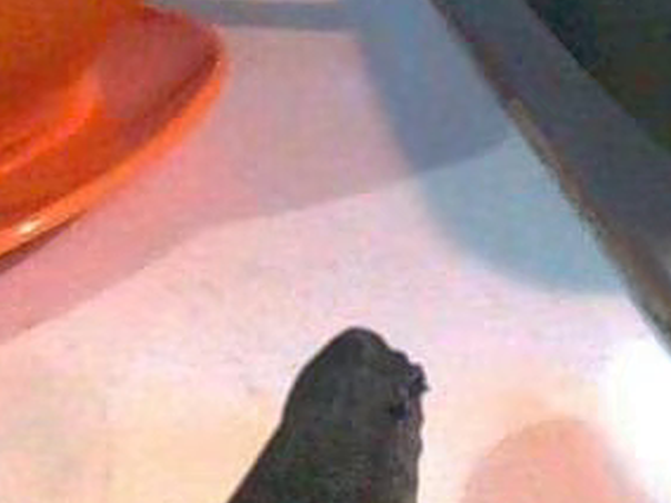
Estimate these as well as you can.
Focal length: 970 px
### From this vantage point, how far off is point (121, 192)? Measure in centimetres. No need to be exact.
22

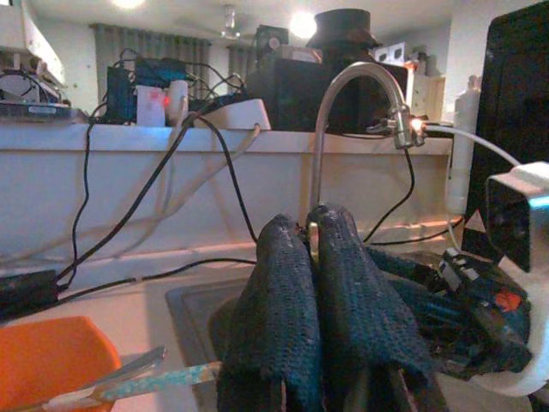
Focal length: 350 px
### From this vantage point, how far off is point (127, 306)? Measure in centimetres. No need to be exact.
46

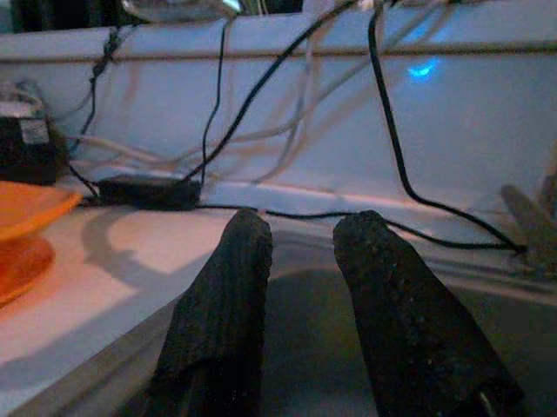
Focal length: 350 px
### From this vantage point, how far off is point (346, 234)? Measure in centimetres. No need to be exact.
10

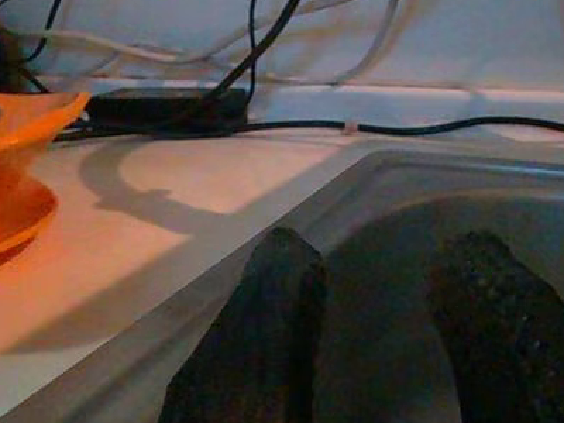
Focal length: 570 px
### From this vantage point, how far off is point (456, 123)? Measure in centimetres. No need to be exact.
42

